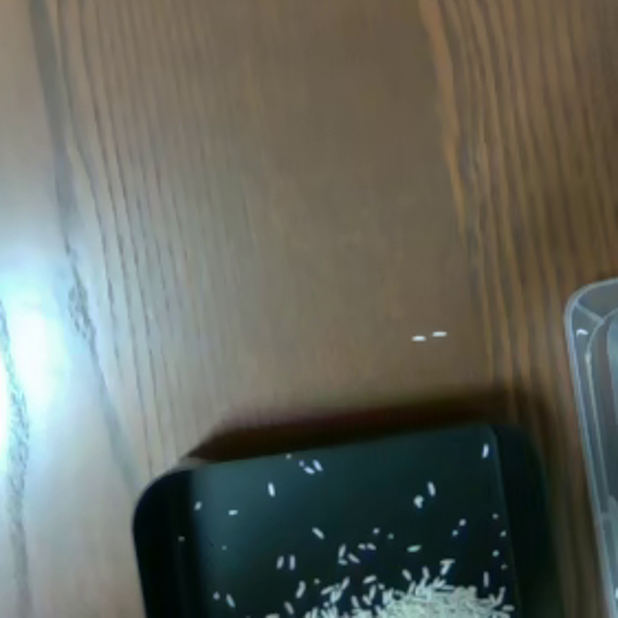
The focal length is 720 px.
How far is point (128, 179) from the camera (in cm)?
36.0
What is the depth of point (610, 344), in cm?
36.6
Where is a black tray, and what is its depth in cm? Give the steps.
Position in the image: (350, 487)
Edge pixels: (135, 521), (546, 521)
Apparent span = 546 - 135 = 411 px
Actual span ≈ 20.8 cm
Depth = focal length × actual span / apparent span = 720 × 20.8 / 411 = 36.4 cm
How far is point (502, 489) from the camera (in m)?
0.365
